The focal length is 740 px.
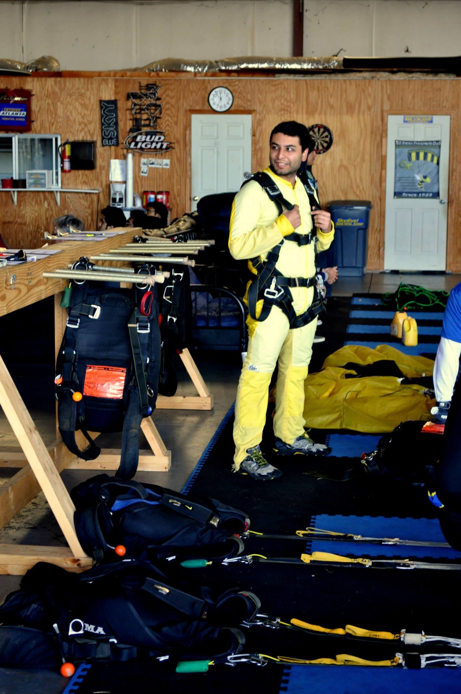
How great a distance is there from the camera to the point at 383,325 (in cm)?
791

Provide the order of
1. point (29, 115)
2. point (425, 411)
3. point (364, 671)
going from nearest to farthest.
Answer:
point (364, 671) → point (425, 411) → point (29, 115)

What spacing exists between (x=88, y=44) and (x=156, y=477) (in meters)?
11.3

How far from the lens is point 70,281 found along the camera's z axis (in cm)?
338

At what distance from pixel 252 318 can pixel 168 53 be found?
1053cm

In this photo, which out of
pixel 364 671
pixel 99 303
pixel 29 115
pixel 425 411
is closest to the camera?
pixel 364 671

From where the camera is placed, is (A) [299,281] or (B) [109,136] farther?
(B) [109,136]

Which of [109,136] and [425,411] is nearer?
[425,411]

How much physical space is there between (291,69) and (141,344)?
9707 millimetres

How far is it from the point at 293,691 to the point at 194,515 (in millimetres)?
976

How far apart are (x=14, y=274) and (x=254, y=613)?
1555 mm

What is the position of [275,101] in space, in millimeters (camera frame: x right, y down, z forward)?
(721, -3972, 11961)

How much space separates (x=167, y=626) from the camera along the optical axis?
2375 mm

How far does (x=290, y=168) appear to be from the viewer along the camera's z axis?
370cm

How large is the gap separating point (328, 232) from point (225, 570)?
1936 millimetres

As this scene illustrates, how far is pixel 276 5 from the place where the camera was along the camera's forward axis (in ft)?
42.1

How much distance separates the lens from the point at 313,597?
8.82 ft

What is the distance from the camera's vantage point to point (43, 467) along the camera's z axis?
289 cm

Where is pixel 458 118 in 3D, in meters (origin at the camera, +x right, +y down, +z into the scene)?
(3.65, -3.68, 11.88)

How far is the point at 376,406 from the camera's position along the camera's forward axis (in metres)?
4.63

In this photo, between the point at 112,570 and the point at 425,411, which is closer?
the point at 112,570

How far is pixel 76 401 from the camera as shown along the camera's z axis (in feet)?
10.6

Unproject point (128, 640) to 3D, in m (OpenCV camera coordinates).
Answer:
(-0.32, 0.93, 2.35)
